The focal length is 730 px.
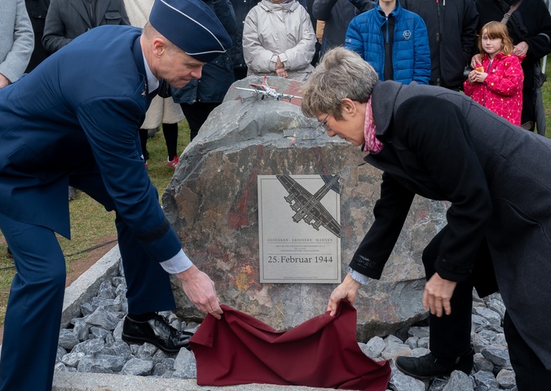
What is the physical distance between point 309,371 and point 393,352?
2.35ft

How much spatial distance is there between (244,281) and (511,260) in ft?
5.76

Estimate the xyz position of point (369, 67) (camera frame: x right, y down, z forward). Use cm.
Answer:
(34, -47, 265)

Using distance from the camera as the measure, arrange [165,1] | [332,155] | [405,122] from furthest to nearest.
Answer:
[332,155] → [165,1] → [405,122]

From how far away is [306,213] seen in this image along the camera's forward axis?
13.0ft

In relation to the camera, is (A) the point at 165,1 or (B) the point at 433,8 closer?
(A) the point at 165,1

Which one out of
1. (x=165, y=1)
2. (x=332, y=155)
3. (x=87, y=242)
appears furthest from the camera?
(x=87, y=242)

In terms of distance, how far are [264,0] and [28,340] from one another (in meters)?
4.37

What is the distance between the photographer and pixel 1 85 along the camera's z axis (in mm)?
4806

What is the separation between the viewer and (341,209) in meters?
3.99

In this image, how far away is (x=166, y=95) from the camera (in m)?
6.70

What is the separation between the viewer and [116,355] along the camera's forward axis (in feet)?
12.4

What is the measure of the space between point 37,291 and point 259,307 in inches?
55.4

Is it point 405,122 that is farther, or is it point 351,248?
point 351,248

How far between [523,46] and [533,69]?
0.40 meters

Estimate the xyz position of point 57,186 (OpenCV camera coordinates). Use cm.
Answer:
(-98, -4, 327)

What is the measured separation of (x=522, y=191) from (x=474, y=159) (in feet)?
0.88

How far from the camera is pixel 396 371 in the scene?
354cm

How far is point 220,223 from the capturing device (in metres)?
4.02

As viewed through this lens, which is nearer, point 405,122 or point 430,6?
point 405,122

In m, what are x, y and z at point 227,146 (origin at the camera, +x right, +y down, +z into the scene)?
(-0.27, -0.27, 4.00)

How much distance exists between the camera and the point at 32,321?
9.90ft

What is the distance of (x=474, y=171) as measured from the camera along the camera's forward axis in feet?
7.82
